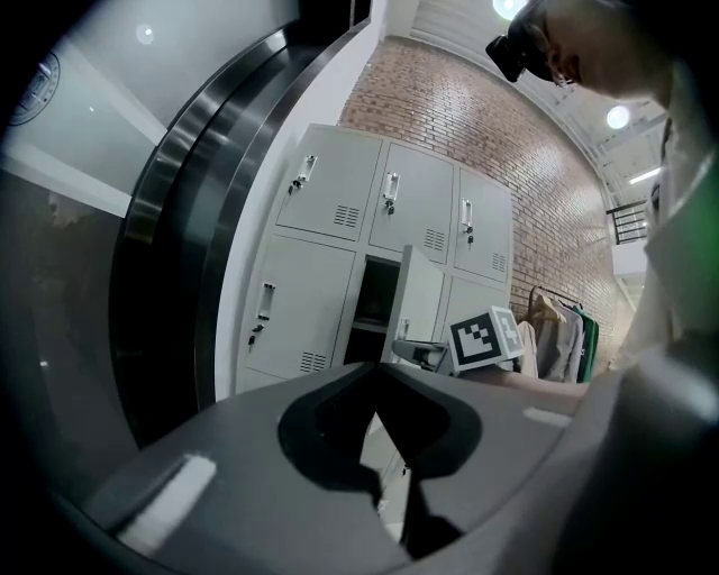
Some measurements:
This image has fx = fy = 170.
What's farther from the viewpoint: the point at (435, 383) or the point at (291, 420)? The point at (435, 383).
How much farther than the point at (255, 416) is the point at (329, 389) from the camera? About 1.0 inches.
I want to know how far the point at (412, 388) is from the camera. About 2.9 inches.
